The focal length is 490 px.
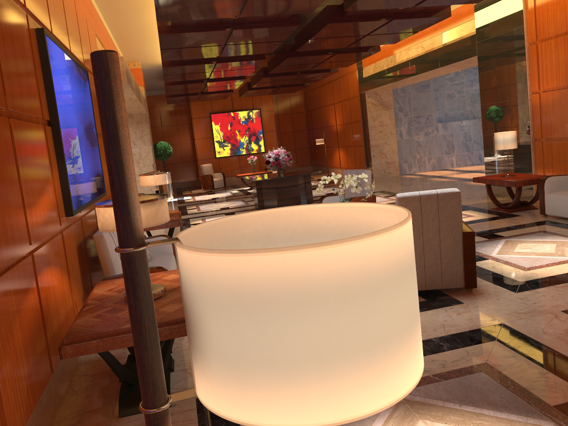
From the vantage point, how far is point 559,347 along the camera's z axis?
321 centimetres

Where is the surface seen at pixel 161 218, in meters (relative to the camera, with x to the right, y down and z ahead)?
(-0.78, 0.16, 3.12)

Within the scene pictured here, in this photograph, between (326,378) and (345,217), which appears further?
(345,217)

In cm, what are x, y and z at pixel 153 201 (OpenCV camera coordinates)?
(-81, 5, 306)

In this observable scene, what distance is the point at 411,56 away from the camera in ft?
40.0

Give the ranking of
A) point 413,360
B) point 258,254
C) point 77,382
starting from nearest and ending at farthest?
1. point 258,254
2. point 413,360
3. point 77,382

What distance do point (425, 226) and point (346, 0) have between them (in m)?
4.03

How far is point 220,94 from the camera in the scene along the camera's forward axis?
640 inches

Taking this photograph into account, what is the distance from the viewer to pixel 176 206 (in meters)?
14.1

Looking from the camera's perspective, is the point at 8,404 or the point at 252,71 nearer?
the point at 8,404

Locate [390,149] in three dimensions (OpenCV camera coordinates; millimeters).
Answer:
(3404, -1398, 15668)

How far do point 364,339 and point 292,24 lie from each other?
25.2 feet

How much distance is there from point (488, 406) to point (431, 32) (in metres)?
10.0

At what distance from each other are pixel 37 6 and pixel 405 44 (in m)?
10.2

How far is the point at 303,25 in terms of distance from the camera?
11.6 m

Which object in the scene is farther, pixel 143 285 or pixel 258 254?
pixel 143 285

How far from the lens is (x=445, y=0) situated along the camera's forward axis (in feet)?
23.4

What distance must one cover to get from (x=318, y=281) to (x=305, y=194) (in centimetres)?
1099

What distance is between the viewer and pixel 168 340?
9.97 ft

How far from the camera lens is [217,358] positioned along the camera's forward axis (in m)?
0.53

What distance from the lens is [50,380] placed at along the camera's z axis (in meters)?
3.08

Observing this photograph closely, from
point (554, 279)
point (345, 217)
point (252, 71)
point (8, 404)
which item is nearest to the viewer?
point (345, 217)

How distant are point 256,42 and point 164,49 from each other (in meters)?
1.58
